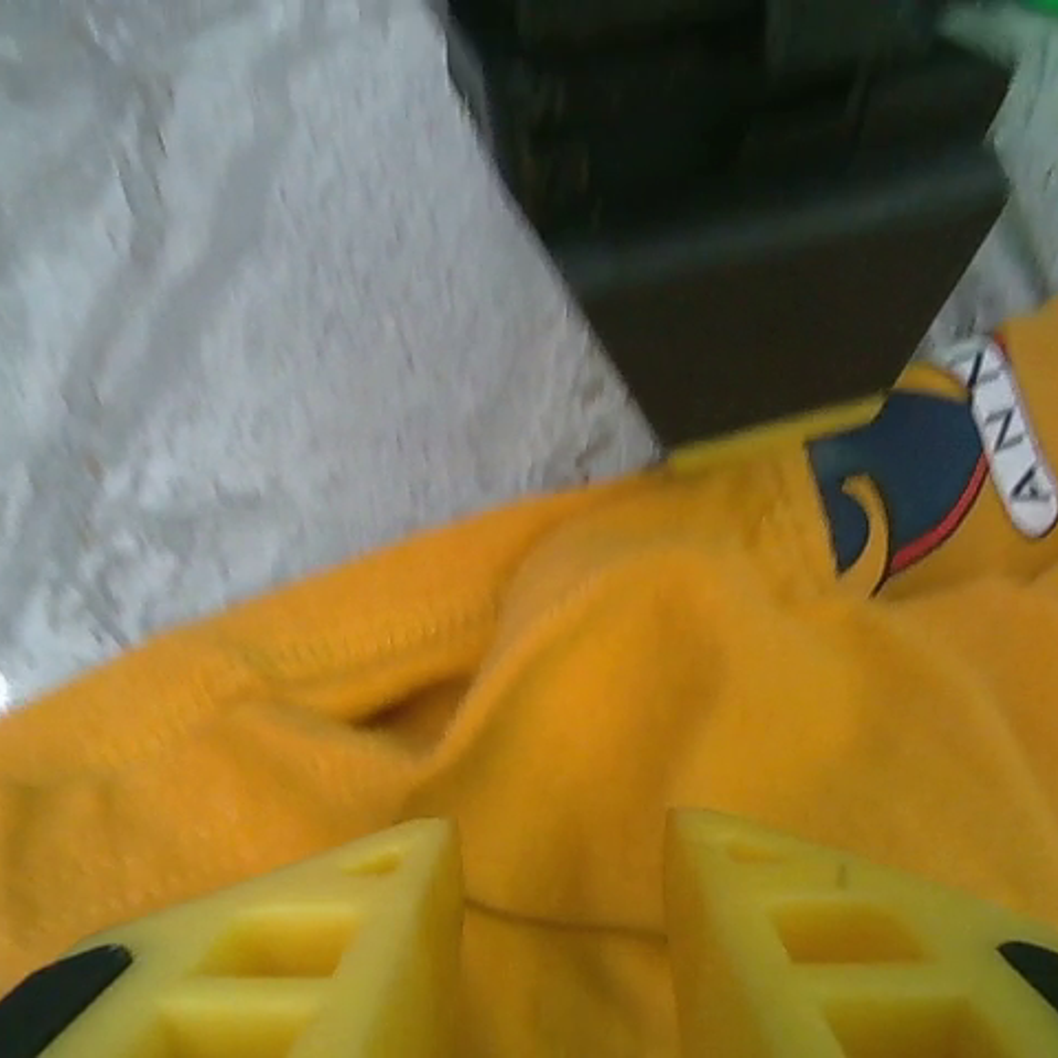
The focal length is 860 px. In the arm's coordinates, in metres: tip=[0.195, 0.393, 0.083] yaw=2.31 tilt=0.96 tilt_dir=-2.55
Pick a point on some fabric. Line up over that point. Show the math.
Fabric: pixel (682, 651)
Spot straight below the gripper: (506, 897)
Error right in the image ≈ 0.027 m
Error up in the image ≈ 0.037 m
Image right, in the arm's axes = (cos(yaw), sin(yaw)) = (cos(2.31), sin(2.31)) = (-0.674, 0.739)
Image up, in the arm's axes = (-sin(yaw), cos(yaw)) = (-0.739, -0.674)
Move = error right × image right + error up × image up = 0.027 × (-0.674, 0.739) + 0.037 × (-0.739, -0.674) = (-0.046, -0.005) m
New position = tip + move = (0.195, 0.393) + (-0.046, -0.005) = (0.149, 0.388) m
Distance to move = √((-0.046)² + (-0.005)²) = 0.046 m
Lined up already (within 0.02 m)? 0.046 ≥ 0.02, so no
